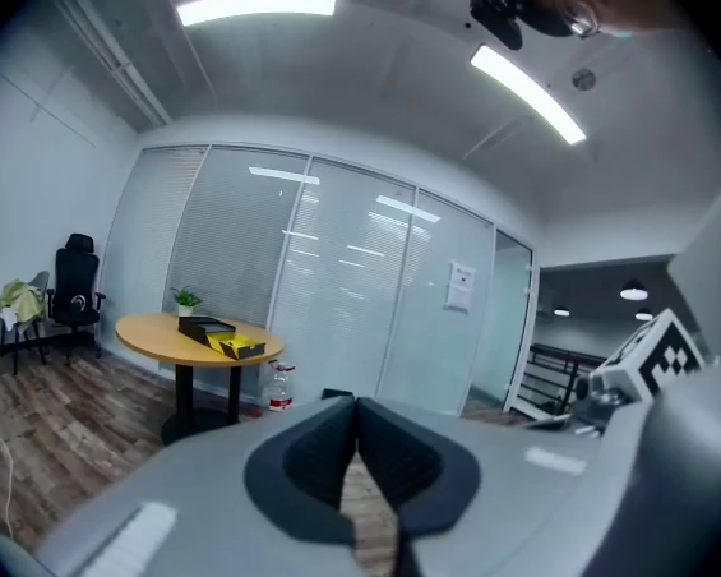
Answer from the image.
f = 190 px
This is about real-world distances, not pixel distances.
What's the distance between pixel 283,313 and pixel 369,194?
1.37 meters
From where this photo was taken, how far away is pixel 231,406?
1.03 meters
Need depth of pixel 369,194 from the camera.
1.79 meters
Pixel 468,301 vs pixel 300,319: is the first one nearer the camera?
No
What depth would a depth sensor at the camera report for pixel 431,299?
1.88 meters
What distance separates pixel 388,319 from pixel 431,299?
0.50 meters
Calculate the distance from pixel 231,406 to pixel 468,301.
2.40 meters
